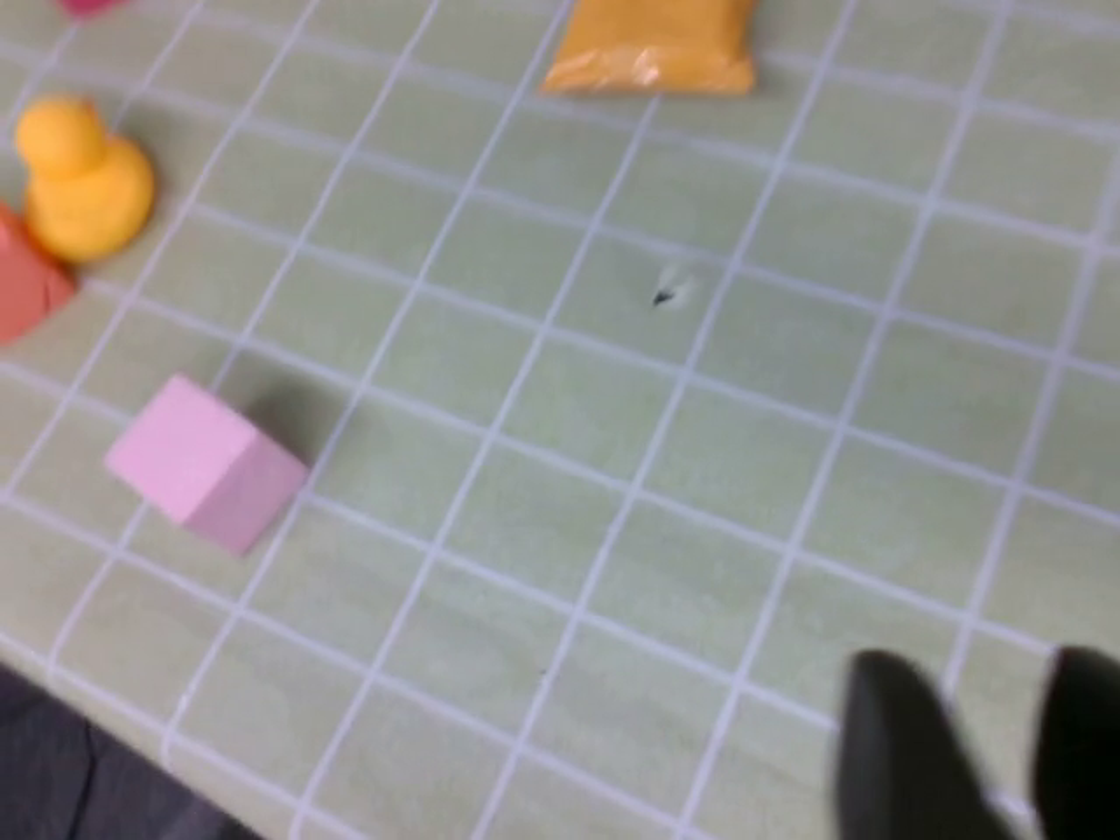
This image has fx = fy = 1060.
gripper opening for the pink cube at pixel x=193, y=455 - 3.4 cm.
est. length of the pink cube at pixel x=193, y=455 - 4.9 cm.
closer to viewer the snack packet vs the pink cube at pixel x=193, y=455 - The pink cube.
